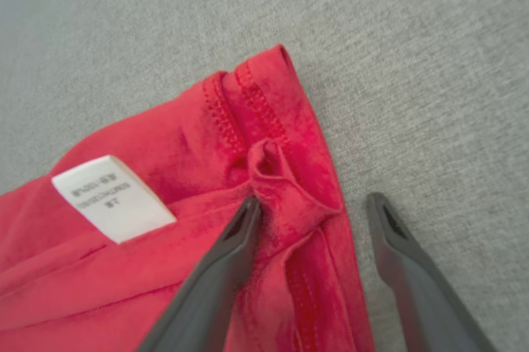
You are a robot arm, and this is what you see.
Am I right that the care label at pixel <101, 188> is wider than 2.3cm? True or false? True.
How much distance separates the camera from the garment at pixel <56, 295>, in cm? Estimated at 12.6cm.
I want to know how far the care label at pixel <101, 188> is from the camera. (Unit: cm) 9.3cm from the camera.
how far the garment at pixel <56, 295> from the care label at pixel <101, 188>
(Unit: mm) Around 77mm, point to point.
